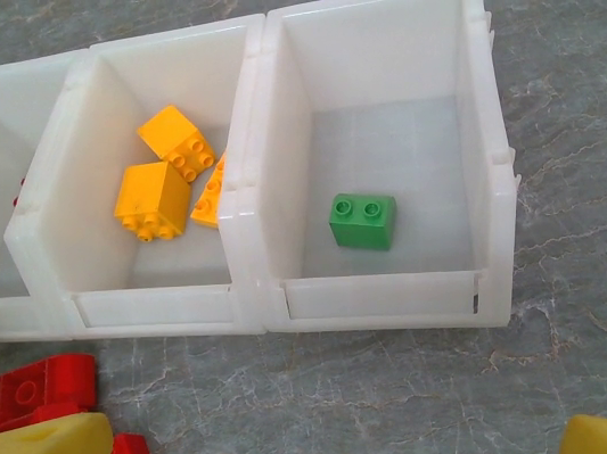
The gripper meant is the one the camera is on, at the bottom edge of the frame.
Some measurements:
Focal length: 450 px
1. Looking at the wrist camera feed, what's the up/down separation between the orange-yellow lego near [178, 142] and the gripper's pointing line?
Around 1.9 centimetres up, I think.
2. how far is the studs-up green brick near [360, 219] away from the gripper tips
About 16.2 centimetres from the studs-up green brick near [360, 219].
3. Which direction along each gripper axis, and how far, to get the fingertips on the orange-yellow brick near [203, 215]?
The TCP reaches the orange-yellow brick near [203, 215] after a tool-frame translation of 8.7 centimetres left, 2.3 centimetres down and 20.7 centimetres forward.
